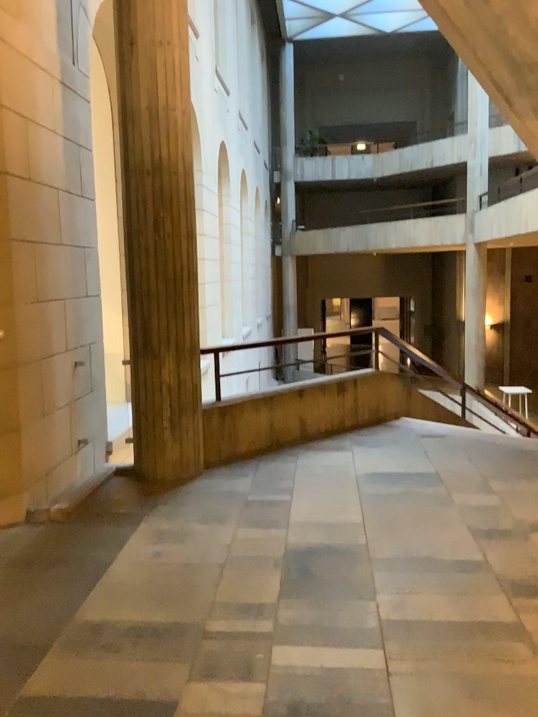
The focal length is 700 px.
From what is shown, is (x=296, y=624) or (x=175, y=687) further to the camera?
(x=296, y=624)

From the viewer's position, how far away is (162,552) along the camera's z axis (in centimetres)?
381

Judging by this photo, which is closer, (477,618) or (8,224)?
(477,618)

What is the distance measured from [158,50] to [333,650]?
158 inches

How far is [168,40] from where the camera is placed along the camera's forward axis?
4813mm

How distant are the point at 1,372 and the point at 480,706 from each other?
10.3ft

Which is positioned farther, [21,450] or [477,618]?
[21,450]

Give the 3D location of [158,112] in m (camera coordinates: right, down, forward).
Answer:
(-0.77, -1.73, 4.86)

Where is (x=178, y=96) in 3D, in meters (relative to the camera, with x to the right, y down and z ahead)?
(-0.63, -1.83, 4.82)

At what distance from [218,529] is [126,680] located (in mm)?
1521

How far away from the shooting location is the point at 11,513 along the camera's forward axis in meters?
4.30

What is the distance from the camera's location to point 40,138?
14.6 feet

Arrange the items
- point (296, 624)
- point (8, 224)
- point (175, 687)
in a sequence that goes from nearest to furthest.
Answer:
1. point (175, 687)
2. point (296, 624)
3. point (8, 224)

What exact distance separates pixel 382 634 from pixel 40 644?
1.42 metres

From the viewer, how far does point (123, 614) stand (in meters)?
3.15

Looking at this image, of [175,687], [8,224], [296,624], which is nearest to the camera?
[175,687]

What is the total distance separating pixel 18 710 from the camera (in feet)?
8.10

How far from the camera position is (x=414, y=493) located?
4.70 meters

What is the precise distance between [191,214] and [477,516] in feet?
9.11

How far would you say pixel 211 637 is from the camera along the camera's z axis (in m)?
2.95

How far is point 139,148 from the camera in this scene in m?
4.89

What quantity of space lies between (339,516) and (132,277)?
219 centimetres

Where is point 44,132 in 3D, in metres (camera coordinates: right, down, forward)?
(-1.45, -1.46, 4.46)
